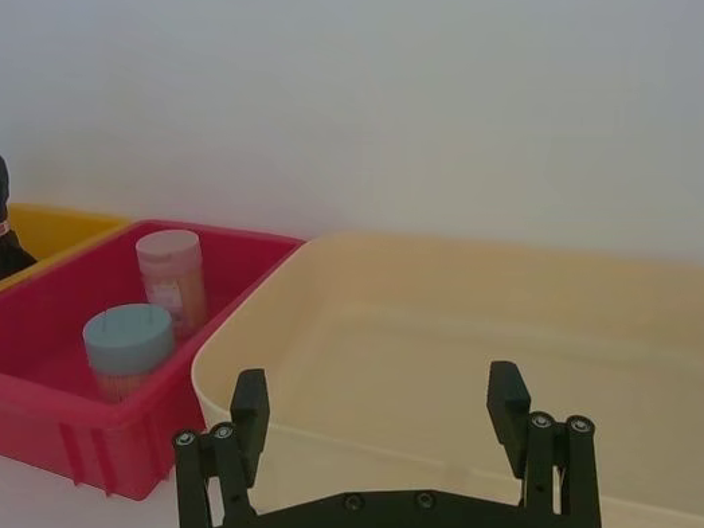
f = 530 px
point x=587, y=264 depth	0.42 meters
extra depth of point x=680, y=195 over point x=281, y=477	0.14 meters
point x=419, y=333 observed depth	0.45 meters
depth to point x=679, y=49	0.35 meters
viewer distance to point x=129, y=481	0.29 meters
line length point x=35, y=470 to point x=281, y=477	0.18 meters
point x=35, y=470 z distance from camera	0.32 meters
